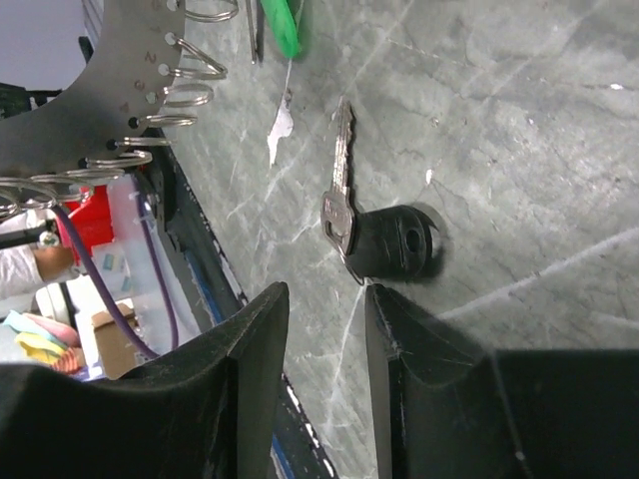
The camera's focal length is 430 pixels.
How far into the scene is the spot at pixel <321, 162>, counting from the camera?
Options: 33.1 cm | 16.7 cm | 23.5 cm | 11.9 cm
16.7 cm
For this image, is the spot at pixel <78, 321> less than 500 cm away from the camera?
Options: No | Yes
Yes
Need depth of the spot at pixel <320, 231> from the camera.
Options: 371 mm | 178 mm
178 mm
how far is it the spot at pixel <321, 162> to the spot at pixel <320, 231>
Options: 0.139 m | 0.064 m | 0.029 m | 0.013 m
0.029 m
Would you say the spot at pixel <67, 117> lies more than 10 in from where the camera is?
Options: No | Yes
No
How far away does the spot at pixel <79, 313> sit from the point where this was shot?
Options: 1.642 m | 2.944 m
2.944 m
